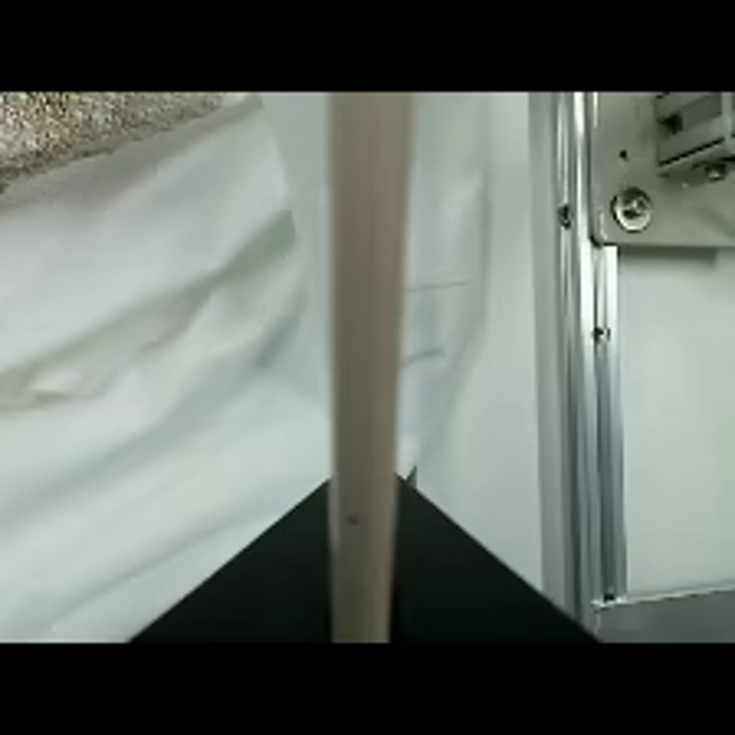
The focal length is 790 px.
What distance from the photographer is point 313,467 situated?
32.2 cm

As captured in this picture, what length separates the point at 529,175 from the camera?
0.359m

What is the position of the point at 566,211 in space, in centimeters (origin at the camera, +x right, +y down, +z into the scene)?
(10.2, -7.7, 35.9)

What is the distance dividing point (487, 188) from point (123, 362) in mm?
175

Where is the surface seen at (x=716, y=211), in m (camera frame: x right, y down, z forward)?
(0.177, -0.079, 0.372)

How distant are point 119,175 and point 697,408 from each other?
0.289 metres

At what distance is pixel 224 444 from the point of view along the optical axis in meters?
0.311

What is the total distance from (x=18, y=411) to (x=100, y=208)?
81 millimetres

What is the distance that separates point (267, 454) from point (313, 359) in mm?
43

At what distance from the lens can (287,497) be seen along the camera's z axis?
31.7cm

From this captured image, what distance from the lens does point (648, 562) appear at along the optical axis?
0.376m

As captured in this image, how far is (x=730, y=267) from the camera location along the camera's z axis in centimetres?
39.3

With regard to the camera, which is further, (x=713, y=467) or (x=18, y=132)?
(x=713, y=467)

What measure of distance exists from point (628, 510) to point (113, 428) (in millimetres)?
239

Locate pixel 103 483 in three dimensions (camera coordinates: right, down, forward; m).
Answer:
(-0.090, 0.039, 0.297)

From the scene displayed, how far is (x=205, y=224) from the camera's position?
30.7cm

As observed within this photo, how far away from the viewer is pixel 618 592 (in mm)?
362

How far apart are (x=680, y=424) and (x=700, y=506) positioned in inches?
1.66

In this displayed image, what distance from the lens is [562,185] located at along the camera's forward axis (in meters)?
0.359
